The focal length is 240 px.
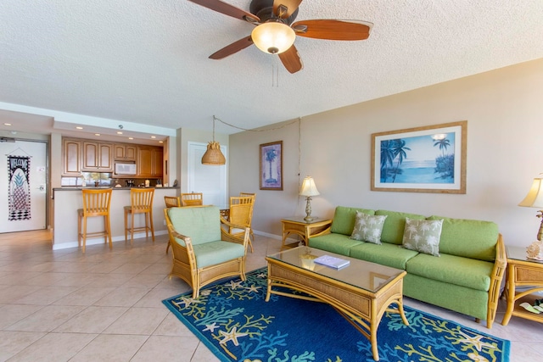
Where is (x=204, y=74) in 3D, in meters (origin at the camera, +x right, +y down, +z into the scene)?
(-0.76, -1.20, 2.72)

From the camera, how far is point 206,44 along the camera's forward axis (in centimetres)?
214

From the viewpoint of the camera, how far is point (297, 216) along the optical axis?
4.39 m

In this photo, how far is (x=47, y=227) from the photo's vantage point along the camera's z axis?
5.95 m

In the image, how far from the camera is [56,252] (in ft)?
13.4

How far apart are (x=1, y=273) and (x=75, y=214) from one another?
1.43 m

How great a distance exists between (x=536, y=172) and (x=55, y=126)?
23.6 feet

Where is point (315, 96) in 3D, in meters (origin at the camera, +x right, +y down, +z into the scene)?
(0.62, -1.20, 3.42)

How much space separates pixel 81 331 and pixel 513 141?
174 inches

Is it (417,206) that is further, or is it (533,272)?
(417,206)

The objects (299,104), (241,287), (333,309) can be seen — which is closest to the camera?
(333,309)

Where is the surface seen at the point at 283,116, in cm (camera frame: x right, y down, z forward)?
(23, -120, 452)

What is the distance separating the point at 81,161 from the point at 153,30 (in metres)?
5.67

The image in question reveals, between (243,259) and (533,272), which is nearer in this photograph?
(533,272)

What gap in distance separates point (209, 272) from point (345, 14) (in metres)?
2.65

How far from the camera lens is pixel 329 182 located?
4102mm

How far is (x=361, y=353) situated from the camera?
1.70 metres

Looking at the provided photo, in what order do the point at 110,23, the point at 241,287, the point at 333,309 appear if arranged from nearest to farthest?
the point at 110,23 → the point at 333,309 → the point at 241,287

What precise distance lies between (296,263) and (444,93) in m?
2.70

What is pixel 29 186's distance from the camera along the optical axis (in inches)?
223

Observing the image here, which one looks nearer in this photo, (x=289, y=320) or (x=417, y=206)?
(x=289, y=320)

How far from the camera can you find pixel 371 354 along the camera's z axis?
1.68 metres

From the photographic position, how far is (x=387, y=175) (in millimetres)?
3416
